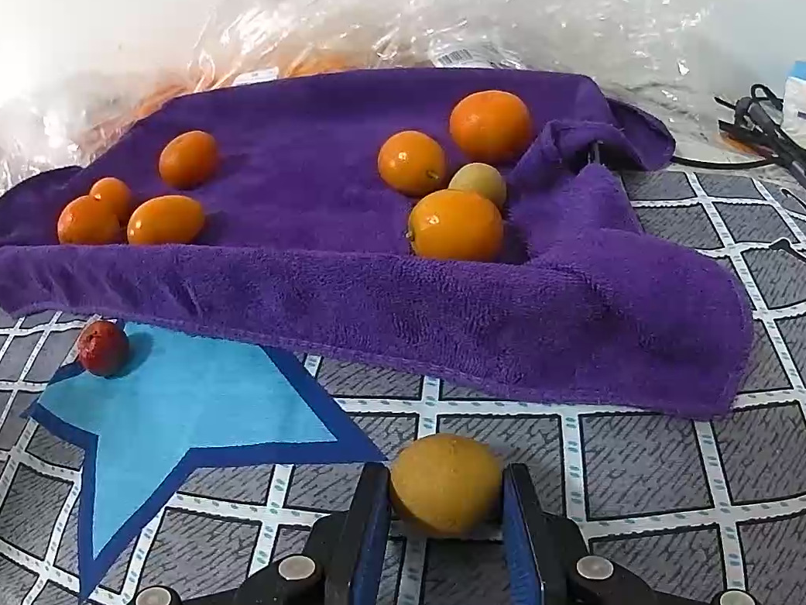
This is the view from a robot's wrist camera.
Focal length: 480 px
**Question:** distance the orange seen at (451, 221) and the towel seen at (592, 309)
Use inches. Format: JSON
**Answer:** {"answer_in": 2.4}

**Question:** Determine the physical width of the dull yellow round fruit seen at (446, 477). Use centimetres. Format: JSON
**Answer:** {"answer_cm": 2.6}

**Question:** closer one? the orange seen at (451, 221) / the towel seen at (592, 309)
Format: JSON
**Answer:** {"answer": "towel"}

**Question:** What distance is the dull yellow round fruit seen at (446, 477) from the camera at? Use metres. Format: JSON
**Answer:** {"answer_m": 0.108}

